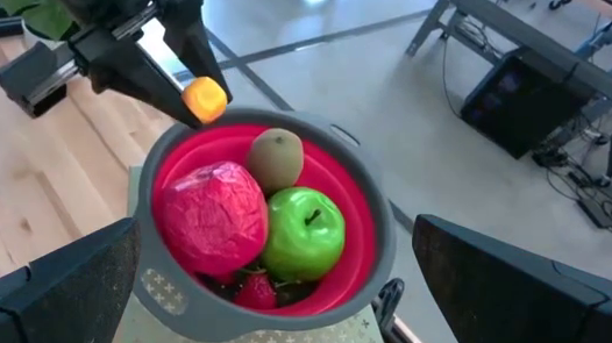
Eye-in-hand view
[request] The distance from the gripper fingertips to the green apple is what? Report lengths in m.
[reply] 0.179
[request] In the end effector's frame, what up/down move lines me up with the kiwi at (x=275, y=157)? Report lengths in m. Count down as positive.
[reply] 0.042
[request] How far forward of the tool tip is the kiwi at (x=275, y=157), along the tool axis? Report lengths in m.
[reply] 0.197
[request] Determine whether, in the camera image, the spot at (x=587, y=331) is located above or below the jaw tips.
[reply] below
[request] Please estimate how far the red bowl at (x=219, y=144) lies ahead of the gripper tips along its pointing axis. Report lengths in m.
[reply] 0.236
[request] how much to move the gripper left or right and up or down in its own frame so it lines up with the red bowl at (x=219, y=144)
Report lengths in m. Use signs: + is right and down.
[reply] (-0.041, 0.043)
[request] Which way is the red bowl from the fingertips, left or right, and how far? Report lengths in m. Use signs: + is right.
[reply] -0.041
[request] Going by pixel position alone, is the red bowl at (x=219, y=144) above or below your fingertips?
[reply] above
